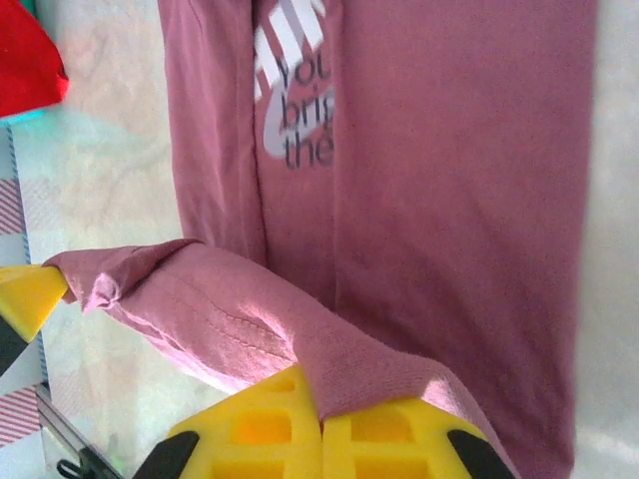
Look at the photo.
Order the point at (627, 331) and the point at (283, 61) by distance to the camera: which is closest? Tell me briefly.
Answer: Looks like the point at (627, 331).
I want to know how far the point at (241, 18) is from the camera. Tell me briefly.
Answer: Estimated at 22.5 cm.
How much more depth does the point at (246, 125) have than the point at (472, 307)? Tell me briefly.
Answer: Just about 7.4 cm.
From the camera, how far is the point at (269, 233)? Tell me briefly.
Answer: I'd estimate 23.7 cm.
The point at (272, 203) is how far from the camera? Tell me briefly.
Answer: That's 23.2 cm.
